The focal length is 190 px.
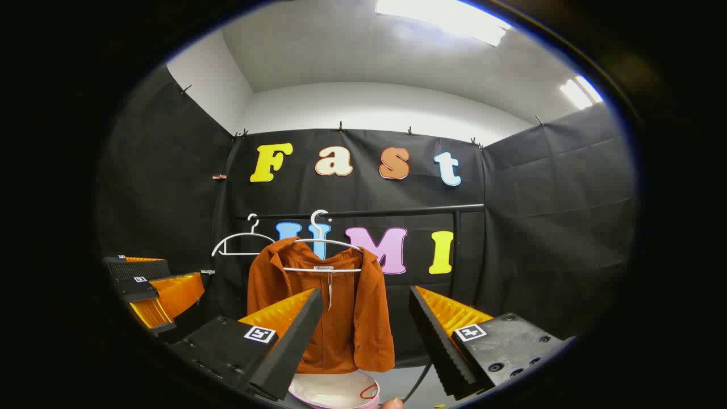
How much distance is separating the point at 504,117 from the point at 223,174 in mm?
4177

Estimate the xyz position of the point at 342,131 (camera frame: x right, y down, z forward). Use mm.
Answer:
(-170, -649, 1228)

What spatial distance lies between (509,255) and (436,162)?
91.2 centimetres

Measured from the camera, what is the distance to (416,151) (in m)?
1.25

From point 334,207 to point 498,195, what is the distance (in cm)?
114.0

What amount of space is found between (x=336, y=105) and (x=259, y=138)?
3.825 feet

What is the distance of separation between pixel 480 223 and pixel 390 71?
2465 mm

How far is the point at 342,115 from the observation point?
1.79m

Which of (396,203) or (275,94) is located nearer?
(396,203)

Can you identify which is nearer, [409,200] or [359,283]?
[359,283]

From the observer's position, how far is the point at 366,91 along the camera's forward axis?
1967 millimetres

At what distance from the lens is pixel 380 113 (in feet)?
6.09

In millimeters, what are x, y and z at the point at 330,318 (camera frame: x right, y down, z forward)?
(-109, 388, 464)

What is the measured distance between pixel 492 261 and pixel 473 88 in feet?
9.73

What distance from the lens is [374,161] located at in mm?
1194

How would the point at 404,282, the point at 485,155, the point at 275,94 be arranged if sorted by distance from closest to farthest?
the point at 404,282 → the point at 485,155 → the point at 275,94

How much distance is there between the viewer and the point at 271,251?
414mm

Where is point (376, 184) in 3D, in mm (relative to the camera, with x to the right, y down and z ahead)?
(73, -174, 1143)

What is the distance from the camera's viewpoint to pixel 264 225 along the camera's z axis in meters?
0.98

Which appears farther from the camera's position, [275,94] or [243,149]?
[275,94]

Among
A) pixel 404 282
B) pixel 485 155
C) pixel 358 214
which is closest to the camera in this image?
pixel 358 214

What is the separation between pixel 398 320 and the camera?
889 millimetres

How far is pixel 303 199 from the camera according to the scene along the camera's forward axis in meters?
1.04
